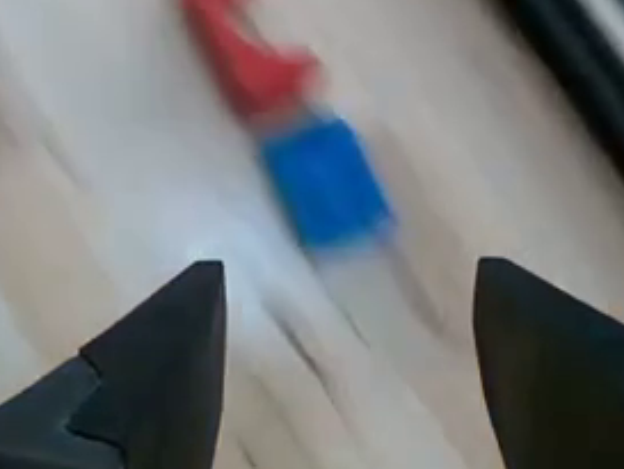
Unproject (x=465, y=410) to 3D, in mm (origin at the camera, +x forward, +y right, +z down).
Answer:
(275, 54, 62)

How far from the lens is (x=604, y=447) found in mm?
72

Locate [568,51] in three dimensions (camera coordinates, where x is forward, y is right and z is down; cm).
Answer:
(29.0, 10.0, -7.2)

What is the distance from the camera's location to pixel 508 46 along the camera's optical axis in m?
0.300

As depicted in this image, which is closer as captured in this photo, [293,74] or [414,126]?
[293,74]

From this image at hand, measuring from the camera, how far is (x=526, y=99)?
297mm

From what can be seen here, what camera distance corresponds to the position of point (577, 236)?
0.292 metres

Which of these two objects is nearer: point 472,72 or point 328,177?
point 328,177

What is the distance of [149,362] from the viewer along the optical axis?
0.240ft

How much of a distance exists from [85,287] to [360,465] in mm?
114

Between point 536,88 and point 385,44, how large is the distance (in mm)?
63

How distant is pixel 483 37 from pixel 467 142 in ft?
0.150

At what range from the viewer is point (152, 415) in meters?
0.069

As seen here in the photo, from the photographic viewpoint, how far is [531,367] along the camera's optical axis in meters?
0.085

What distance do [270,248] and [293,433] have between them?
0.065 meters

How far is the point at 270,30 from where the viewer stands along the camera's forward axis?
0.286 metres
